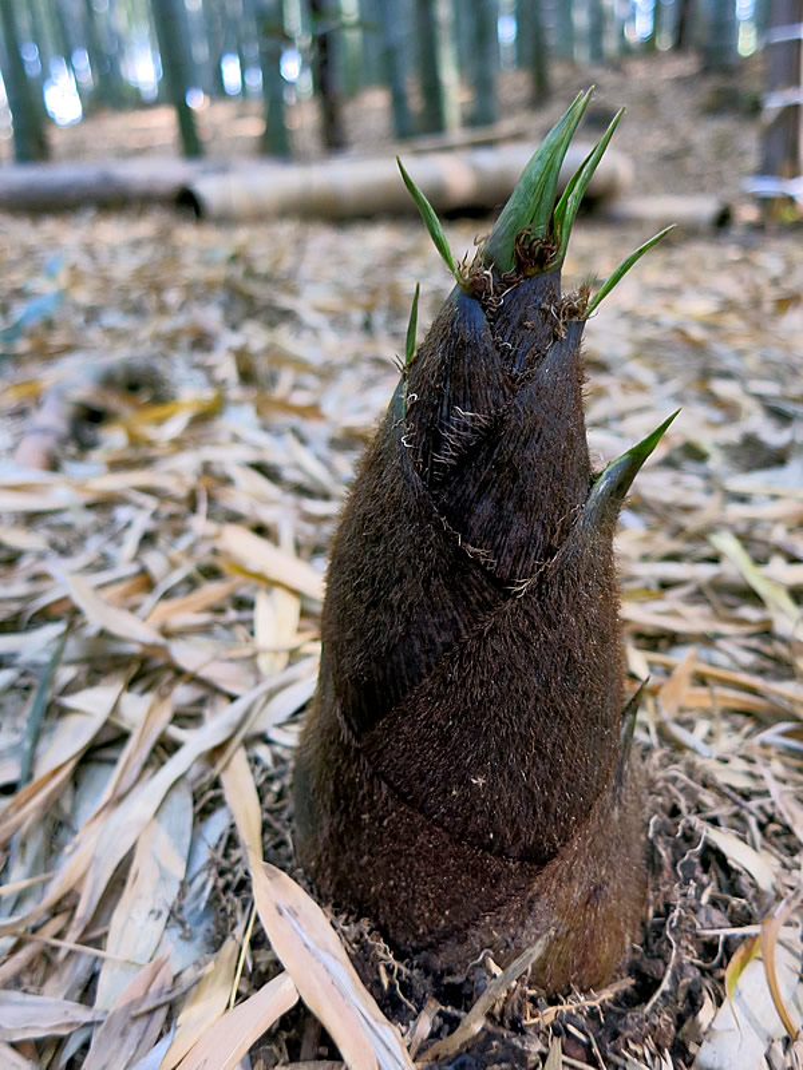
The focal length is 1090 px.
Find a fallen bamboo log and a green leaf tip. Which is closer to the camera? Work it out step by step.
Fallen bamboo log: pixel (382, 183), depth ~ 200.5 cm
Green leaf tip: pixel (534, 190), depth ~ 27.8 cm
Comparison: 27.8 < 200.5
Closer: green leaf tip
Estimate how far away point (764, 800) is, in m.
0.470
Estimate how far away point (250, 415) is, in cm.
85.3
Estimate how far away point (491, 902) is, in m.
0.353
